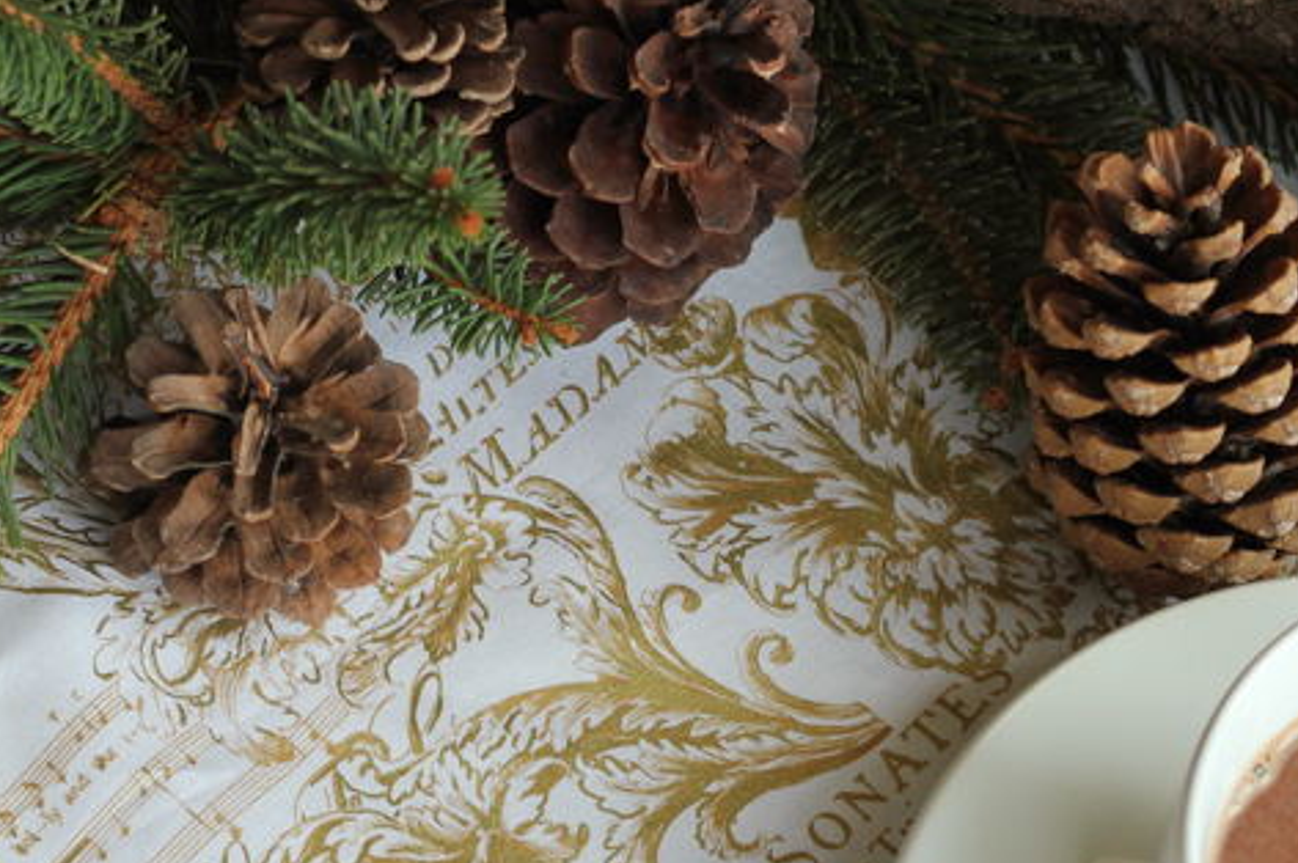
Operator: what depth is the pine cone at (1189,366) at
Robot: 45.8 cm
